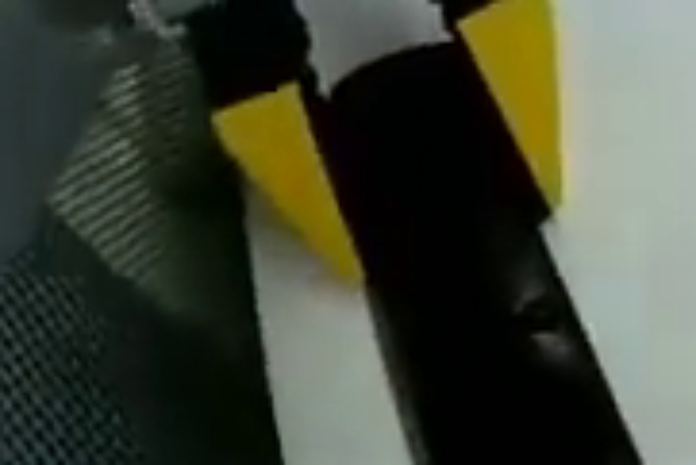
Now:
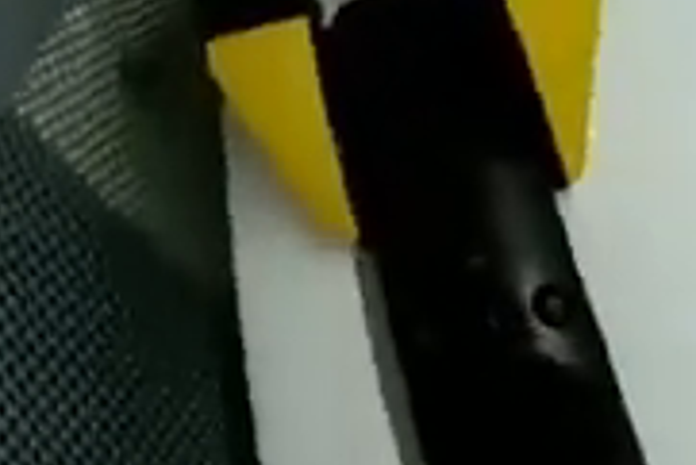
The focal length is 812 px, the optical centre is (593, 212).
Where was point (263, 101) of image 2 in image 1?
[267, 161]
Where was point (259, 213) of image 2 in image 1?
[278, 263]
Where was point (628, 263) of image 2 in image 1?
[618, 272]
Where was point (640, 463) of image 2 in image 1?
out of view
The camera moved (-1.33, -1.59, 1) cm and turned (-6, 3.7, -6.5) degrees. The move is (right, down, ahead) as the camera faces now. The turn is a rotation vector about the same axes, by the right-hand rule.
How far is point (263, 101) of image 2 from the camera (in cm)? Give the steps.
In image 1: (267, 161)
Lens distortion: too large to triangulate
Estimated depth ≈ 14.0 cm
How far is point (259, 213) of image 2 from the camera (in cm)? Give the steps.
In image 1: (278, 263)
Lens distortion: too large to triangulate
Estimated depth ≈ 16.7 cm
